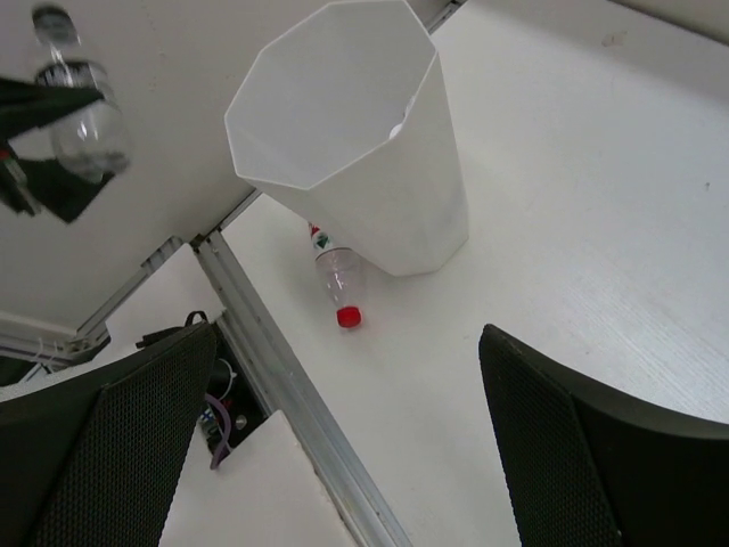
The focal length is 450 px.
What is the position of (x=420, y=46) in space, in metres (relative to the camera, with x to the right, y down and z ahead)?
(0.051, -0.211, 0.400)

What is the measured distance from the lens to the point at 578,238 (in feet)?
1.809

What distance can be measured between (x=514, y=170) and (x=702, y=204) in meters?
0.223

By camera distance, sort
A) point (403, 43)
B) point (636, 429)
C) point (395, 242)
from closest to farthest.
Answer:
point (636, 429), point (403, 43), point (395, 242)

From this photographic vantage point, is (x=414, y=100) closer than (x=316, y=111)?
Yes

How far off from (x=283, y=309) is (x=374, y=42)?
15.82 inches

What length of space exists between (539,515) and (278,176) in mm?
454

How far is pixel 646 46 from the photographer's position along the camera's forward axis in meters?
0.602

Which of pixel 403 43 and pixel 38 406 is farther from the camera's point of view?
pixel 403 43

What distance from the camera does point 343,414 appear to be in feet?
1.955

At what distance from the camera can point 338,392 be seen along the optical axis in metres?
0.609

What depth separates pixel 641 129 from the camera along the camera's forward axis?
0.566 metres

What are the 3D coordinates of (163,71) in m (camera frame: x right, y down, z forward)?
(-0.295, -0.307, 0.648)

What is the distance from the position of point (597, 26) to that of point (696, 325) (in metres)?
0.455

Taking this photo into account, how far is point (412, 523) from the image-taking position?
512mm

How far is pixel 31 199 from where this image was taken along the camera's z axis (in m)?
0.356

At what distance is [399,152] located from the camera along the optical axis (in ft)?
1.223
